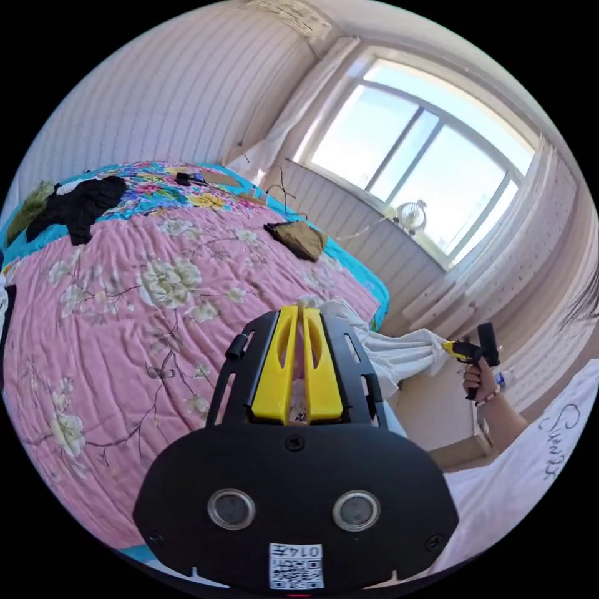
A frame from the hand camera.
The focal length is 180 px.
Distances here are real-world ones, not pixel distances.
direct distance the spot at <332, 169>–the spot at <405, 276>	1.33 m.
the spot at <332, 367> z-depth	0.08 m.
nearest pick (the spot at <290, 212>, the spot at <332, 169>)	The spot at <290, 212>.
